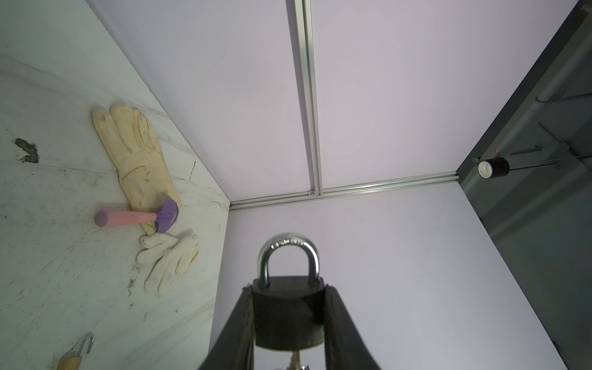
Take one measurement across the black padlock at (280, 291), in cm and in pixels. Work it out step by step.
Physical size: about 3.1 cm
Edge pixels: (252, 291), (324, 291)
Apparent size = 324 - 252 = 72 px
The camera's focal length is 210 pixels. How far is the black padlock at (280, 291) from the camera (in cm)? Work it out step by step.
Depth = focal length * physical size / apparent size = 210 * 3.1 / 72 = 9.0 cm
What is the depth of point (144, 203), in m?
0.435
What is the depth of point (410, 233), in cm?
76.3
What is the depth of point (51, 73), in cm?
30.6
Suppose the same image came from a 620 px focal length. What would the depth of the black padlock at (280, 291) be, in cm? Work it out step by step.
Depth = focal length * physical size / apparent size = 620 * 3.1 / 72 = 26.7 cm
